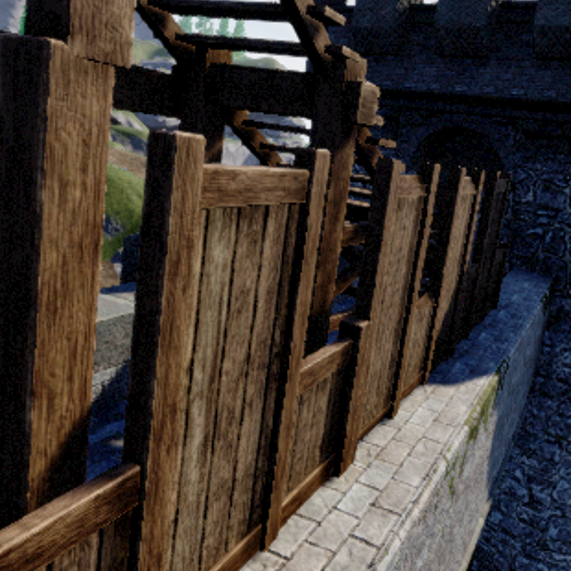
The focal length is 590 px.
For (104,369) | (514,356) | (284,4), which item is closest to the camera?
(284,4)

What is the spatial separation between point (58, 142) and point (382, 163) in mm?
2029

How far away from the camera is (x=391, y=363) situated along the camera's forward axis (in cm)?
487

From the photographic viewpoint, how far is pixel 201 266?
2.37 m

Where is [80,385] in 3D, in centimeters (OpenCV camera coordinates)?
(-95, 47, 297)

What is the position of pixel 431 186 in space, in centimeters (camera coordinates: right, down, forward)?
(119, -80, 460)

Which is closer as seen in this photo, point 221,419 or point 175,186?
point 175,186

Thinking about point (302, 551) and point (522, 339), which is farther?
point (522, 339)

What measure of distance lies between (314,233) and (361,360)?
1336 millimetres

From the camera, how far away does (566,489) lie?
1271 cm

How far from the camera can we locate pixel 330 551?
3437 mm

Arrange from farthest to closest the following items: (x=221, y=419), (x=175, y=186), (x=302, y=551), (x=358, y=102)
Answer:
1. (x=358, y=102)
2. (x=302, y=551)
3. (x=221, y=419)
4. (x=175, y=186)

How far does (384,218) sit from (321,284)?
1245 mm

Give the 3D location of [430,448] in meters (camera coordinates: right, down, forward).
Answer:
(1.18, 1.30, 4.68)

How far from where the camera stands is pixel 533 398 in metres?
13.3

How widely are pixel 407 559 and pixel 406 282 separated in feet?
6.55

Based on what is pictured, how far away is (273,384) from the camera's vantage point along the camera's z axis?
3122 millimetres

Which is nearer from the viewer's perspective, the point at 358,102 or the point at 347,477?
the point at 347,477

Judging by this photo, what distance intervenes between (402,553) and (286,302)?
6.20 feet

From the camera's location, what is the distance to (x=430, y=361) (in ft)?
19.4

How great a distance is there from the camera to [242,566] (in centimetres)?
325

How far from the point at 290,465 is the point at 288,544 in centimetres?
43

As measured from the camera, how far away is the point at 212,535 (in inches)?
116
